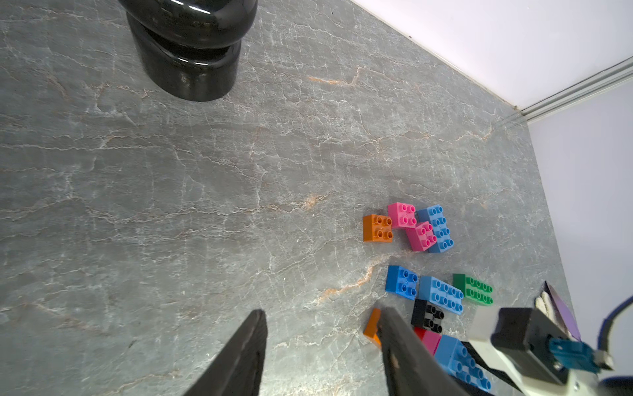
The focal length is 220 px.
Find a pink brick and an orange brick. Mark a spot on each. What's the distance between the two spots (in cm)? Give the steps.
Pink brick: at (401, 211), depth: about 30.8 cm
Orange brick: at (376, 224), depth: about 28.7 cm
Difference in the image plane: about 4.2 cm
Depth difference = 30.8 - 28.7 = 2.1 cm
Straight-line distance = sqrt(difference in the image plane^2 + depth difference^2) = sqrt(4.2^2 + 2.1^2) = 4.7 cm
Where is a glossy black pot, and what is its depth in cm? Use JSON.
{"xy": [188, 35], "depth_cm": 16.3}
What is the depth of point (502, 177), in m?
0.512
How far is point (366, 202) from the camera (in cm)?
30.9
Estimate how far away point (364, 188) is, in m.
0.313
